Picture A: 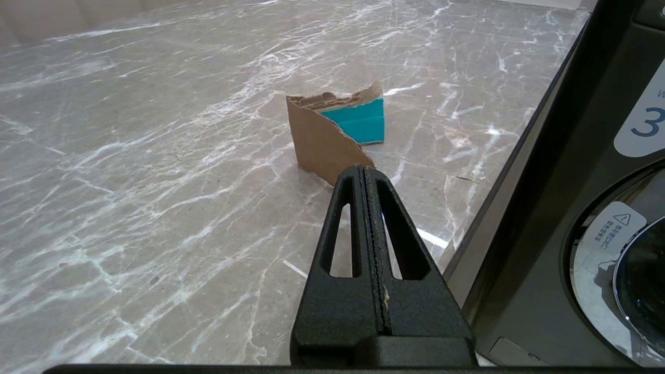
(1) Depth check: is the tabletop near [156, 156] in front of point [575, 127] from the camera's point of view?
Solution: Yes.
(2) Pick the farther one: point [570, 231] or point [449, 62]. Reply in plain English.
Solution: Point [570, 231] is deeper.
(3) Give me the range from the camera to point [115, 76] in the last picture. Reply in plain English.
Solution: That's 34.2cm.
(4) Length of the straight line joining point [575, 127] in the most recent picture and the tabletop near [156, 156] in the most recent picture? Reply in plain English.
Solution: It comes to 52.5cm.
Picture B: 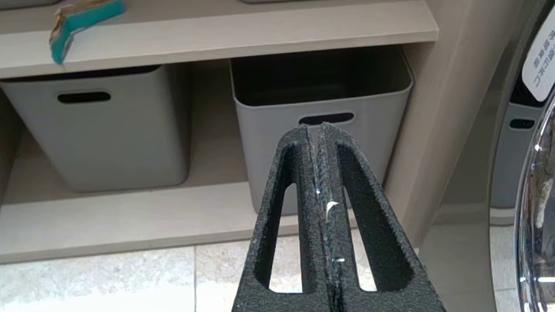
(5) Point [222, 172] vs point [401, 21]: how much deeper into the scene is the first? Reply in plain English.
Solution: 36.4cm.
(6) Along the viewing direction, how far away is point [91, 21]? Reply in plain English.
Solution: That's 60.3cm.
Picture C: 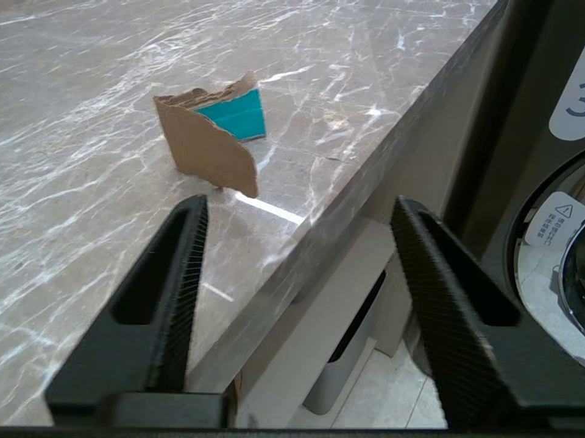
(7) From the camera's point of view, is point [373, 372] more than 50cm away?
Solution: Yes.
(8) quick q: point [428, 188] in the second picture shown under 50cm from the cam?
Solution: No.
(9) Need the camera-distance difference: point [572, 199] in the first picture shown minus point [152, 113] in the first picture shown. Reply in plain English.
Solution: Point [572, 199] in the first picture shown is farther by 25.3cm.
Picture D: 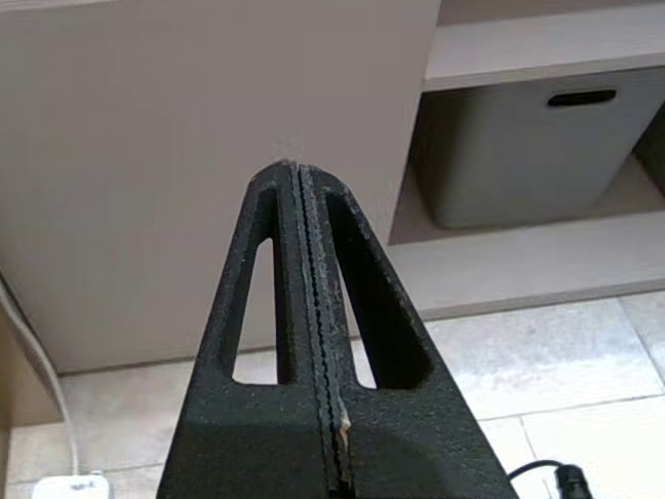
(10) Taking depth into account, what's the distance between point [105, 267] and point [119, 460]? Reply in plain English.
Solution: It's about 27.5cm.
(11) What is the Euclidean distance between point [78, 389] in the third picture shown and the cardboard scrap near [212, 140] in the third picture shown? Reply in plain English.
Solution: About 12.9cm.
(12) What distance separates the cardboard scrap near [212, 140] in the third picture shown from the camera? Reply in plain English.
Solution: It's 17.4cm away.
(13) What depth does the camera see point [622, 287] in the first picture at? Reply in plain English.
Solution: That's 58.0cm.
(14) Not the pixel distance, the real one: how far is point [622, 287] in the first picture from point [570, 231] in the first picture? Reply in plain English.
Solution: About 14.6cm apart.
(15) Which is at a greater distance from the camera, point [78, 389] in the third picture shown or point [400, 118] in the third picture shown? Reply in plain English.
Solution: Point [400, 118] in the third picture shown, by depth.
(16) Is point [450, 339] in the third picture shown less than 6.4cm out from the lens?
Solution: No.
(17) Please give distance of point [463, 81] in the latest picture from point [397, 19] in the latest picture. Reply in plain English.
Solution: The distance is about 11.9cm.
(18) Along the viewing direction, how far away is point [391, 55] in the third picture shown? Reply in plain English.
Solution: Estimated at 32.4cm.
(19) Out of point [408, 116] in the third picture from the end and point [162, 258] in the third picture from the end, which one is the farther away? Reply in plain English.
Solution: The more distant is point [162, 258] in the third picture from the end.
